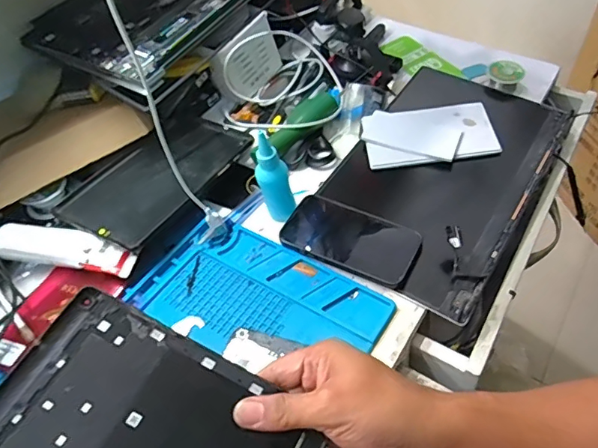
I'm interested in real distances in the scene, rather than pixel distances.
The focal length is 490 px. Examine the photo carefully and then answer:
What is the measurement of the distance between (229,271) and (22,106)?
33.3 centimetres

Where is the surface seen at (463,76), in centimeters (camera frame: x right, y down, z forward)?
(24.5, -22.0, 69.9)

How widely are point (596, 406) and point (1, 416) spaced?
41.2cm

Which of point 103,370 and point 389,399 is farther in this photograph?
point 103,370

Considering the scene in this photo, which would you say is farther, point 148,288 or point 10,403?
point 148,288

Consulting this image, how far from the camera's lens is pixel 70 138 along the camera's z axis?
0.63 m

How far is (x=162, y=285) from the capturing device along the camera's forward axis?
1.799 feet

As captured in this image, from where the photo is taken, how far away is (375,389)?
0.33 m

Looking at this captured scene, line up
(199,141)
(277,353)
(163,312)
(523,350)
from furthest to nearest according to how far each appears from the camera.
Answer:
(523,350)
(199,141)
(163,312)
(277,353)

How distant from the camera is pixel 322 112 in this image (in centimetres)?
65.6

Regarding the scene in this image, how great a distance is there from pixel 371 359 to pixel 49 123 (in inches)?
19.05

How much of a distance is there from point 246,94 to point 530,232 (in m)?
0.43

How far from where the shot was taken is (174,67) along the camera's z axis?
2.154ft

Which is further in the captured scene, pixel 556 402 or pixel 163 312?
pixel 163 312

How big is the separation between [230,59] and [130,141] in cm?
16.8

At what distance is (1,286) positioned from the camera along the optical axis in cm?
54.3

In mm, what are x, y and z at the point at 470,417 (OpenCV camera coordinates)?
(119, 135, 328)

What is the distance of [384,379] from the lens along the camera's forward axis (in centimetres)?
34.0

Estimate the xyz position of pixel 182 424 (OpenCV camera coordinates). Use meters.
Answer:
(-0.078, 0.139, 0.356)

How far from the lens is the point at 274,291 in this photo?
0.52 metres

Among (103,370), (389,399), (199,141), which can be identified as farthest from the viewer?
(199,141)

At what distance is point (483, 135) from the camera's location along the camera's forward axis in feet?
1.98

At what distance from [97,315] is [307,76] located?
509mm
